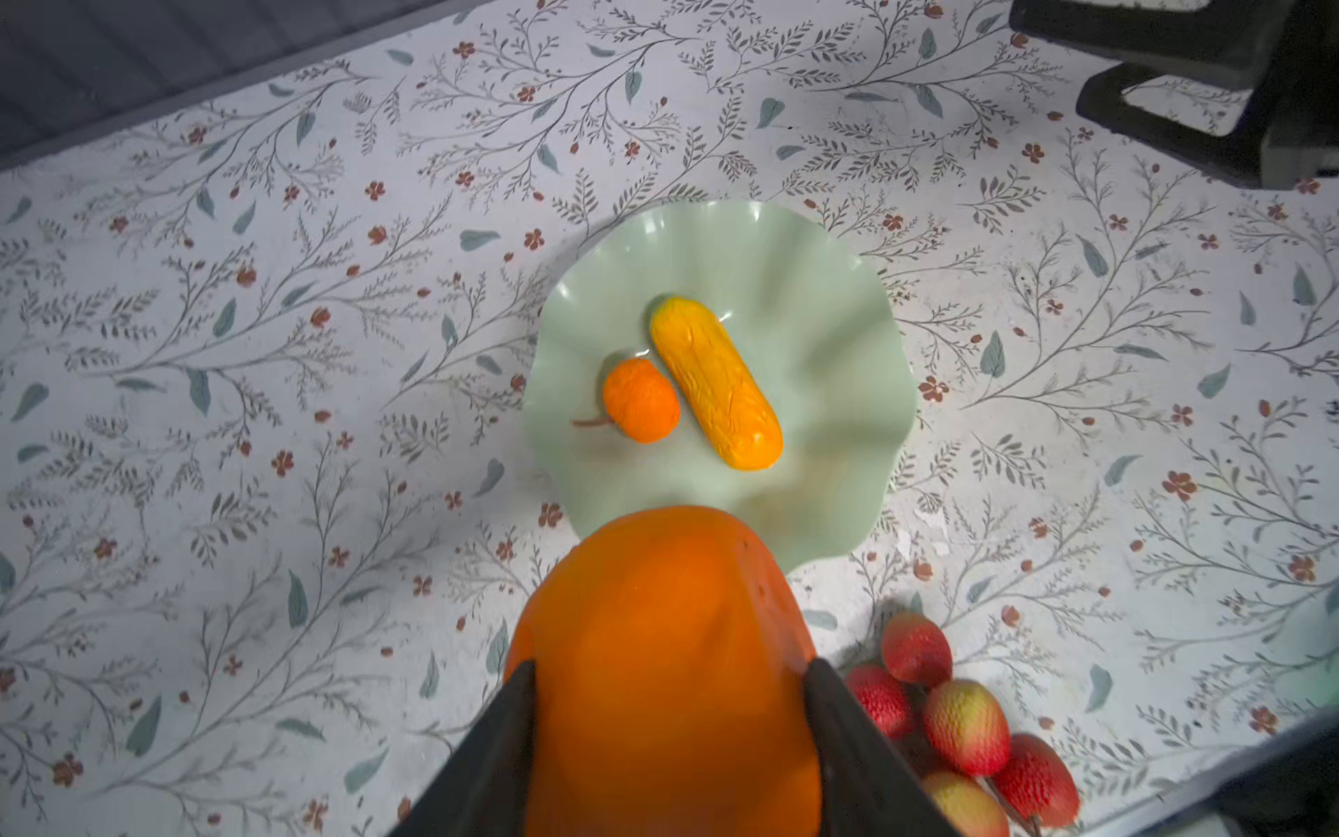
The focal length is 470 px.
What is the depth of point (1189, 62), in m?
0.132
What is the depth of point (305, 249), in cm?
37.3
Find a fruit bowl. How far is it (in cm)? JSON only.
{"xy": [818, 363], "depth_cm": 31.6}
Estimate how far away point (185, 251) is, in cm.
37.6
